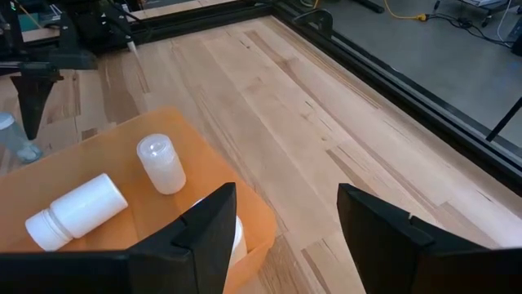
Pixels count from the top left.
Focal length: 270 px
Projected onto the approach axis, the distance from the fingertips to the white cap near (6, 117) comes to 18.3 cm.
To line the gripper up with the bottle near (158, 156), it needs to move 10.8 cm to the left.
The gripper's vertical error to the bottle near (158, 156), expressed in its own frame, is 3.5 cm down.
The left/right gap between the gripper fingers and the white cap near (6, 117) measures 29.3 cm to the left.
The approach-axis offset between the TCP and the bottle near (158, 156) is 12.6 cm.
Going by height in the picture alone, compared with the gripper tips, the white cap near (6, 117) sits higher.
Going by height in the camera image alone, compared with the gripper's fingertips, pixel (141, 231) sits lower.
